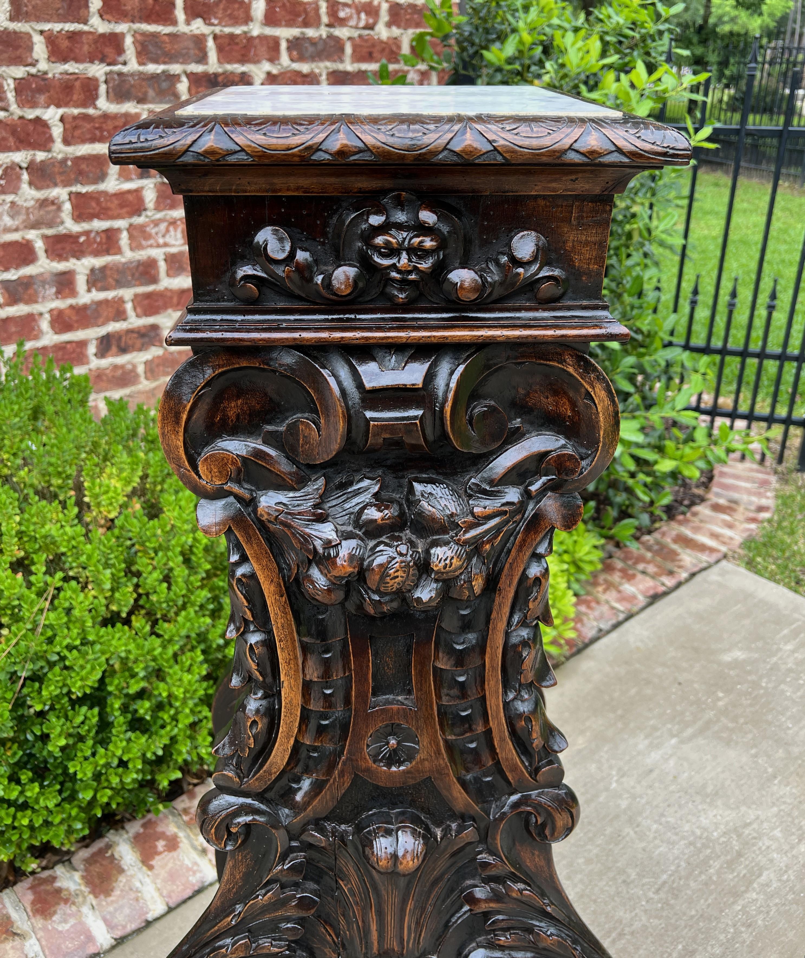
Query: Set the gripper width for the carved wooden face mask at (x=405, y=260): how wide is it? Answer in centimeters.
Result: ~4.5 centimeters
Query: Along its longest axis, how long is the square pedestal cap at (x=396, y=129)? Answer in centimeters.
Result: ~33.0 centimeters
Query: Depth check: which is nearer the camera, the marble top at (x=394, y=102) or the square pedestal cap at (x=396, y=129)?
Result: the square pedestal cap
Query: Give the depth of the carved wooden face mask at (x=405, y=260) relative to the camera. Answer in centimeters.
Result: ~70.7 centimeters
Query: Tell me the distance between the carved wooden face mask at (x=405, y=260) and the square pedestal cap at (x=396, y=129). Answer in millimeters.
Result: ~78 millimeters
